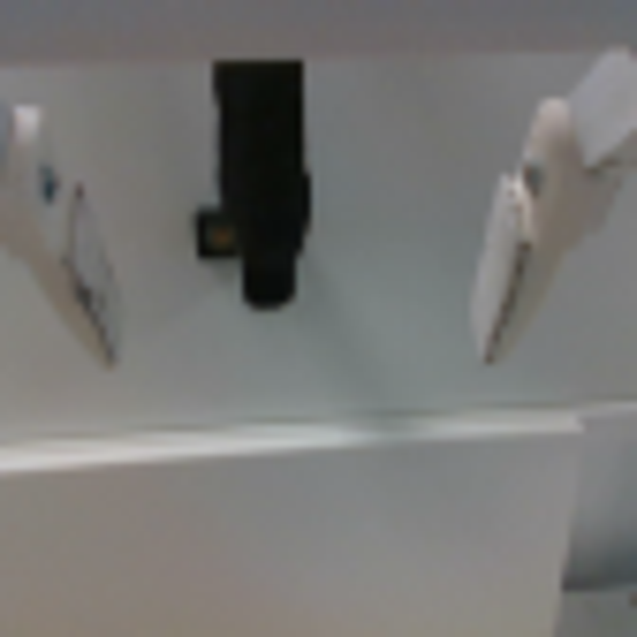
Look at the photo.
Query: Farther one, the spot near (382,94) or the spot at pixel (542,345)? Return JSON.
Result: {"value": "spot at pixel (542,345)"}
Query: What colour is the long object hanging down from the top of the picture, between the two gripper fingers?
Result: Black
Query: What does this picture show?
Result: A blurry view between two pale gripper fingers shows a dark, elongated object against a plain light grey surface, with a pale panel below.
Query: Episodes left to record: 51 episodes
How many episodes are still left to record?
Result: 51 episodes
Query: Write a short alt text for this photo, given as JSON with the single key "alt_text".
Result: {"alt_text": "Blurry wrist-camera view of two pale gripper fingers on either side of a dark object, with light grey surfaces behind"}
